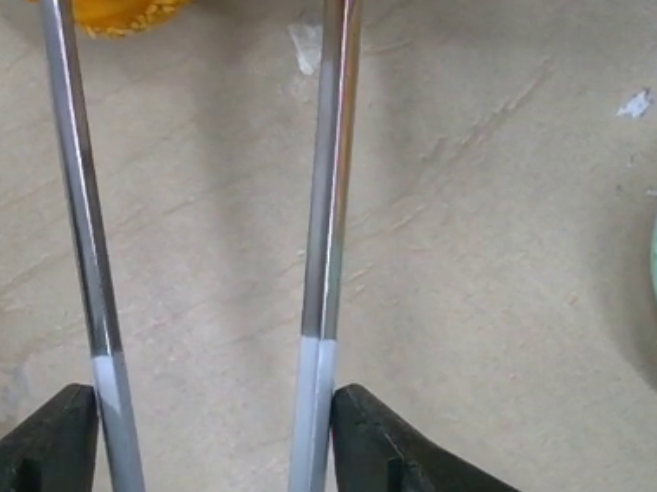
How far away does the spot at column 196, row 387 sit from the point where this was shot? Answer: Depth: 22.4 centimetres.
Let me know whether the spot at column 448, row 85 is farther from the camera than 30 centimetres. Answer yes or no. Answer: No
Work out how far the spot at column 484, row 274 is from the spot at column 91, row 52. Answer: Roughly 13.5 centimetres.
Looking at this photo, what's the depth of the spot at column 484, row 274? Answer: It's about 21.2 centimetres away.
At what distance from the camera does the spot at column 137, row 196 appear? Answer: 22.7 centimetres from the camera.
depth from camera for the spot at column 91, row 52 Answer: Roughly 23.0 centimetres.
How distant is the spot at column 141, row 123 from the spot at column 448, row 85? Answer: Around 9.0 centimetres, point to point.
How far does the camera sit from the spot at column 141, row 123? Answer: That's 22.7 centimetres.
